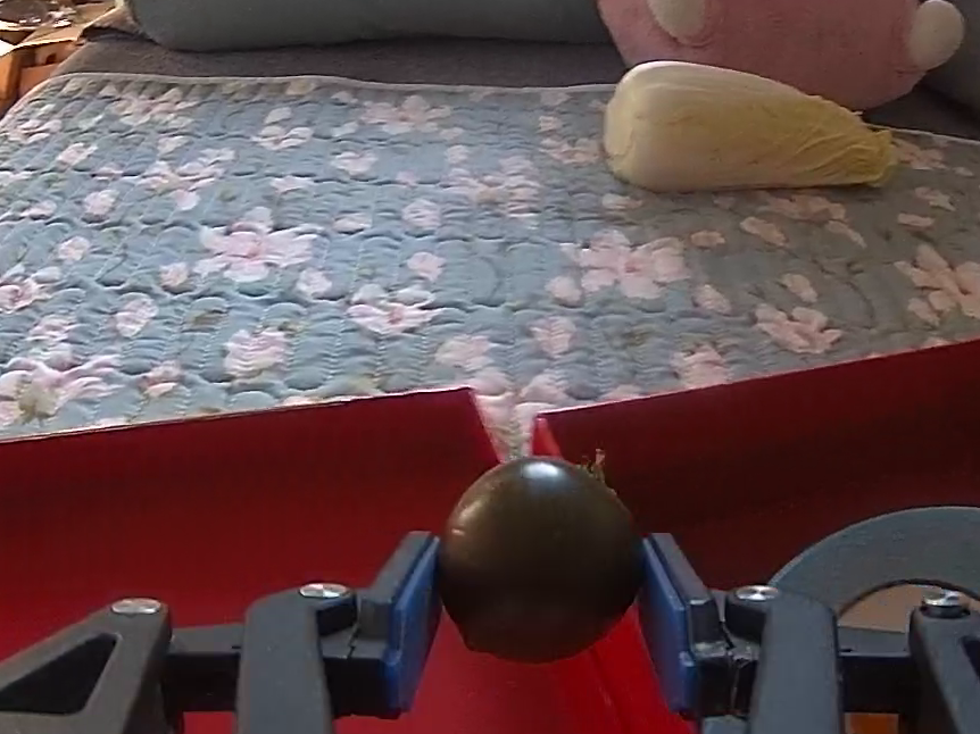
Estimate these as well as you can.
### Suppose this picture is shown in an ordinary, unmirrored preview. Does the dark tomato at <539, 560> appear on the left or right side of the napa cabbage? Format: JSON
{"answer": "left"}

### After releasing the dark tomato at <539, 560>, which way in the camera image should the wrist move to get to the napa cabbage, right or left? Format: JSON
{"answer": "right"}

### For the dark tomato at <539, 560> and the napa cabbage to be equally far from the camera by moving only the dark tomato at <539, 560>, should the dark tomato at <539, 560> go toward the camera or away from the camera? Format: JSON
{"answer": "away from the camera"}

### If the ratio of the length of the napa cabbage to the length of the dark tomato at <539, 560> were reported as greater than 1, would that be an error? Format: JSON
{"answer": "no"}

### Which would take less wrapping paper to cover completely, the napa cabbage or the dark tomato at <539, 560>? Format: JSON
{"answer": "the dark tomato"}

### If pixel rows were numbered from the bottom of the photo upward, which of the napa cabbage or the dark tomato at <539, 560> would sit on a higher-numbered row? Format: JSON
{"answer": "the napa cabbage"}

